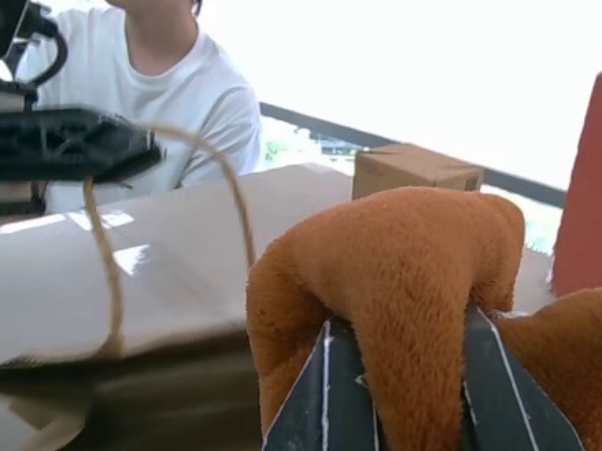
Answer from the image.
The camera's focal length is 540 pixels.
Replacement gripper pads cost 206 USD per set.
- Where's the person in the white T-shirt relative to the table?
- The person in the white T-shirt is on the far side of the table.
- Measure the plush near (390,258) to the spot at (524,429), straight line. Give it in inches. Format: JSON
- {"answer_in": 1.1}
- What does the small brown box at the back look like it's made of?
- cardboard
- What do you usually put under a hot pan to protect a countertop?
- a trivet
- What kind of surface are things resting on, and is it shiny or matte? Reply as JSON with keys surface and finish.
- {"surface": "table", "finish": "shiny"}
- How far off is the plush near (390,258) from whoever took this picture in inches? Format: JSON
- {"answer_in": 3.0}
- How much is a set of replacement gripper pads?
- A set of replacement gripper pads costs 206 USD.
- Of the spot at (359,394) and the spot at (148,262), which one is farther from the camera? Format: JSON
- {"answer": "spot at (148,262)"}
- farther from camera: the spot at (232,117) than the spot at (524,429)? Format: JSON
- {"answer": true}
